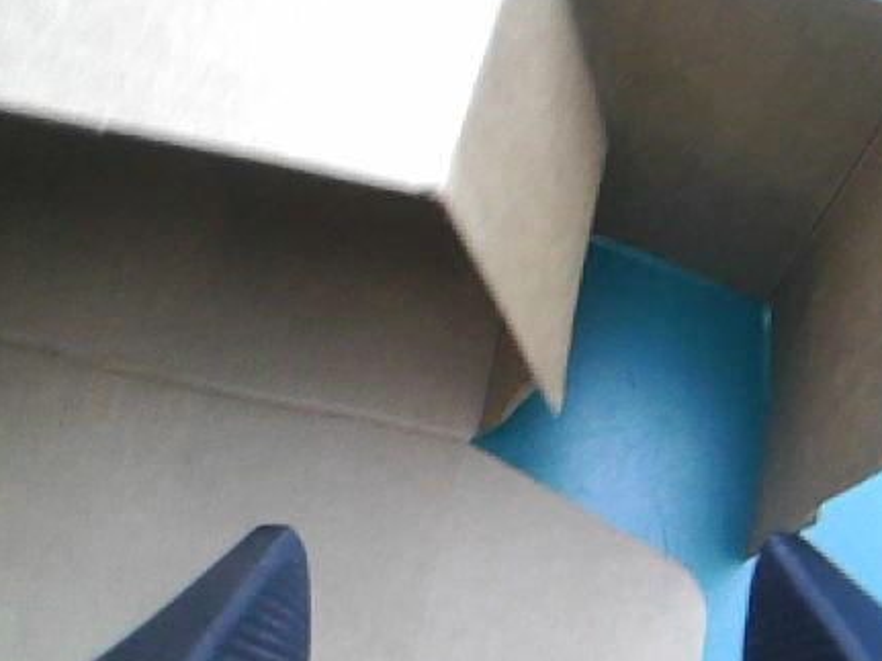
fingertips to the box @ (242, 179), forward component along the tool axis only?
Approx. 12.4 in

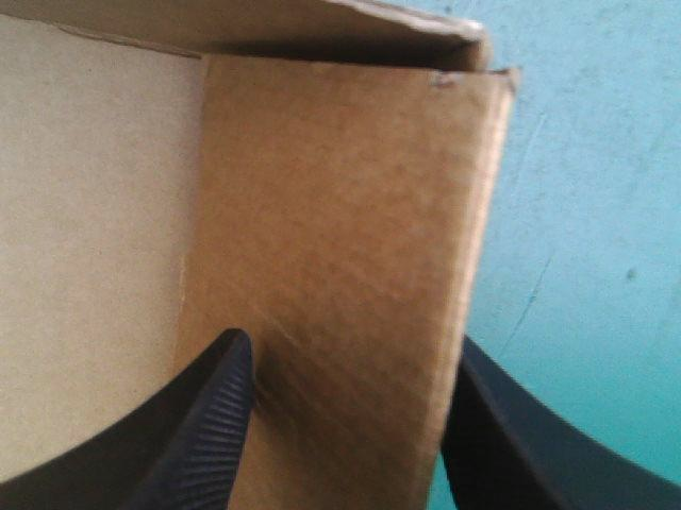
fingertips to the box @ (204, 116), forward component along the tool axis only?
Approx. 2.5 in

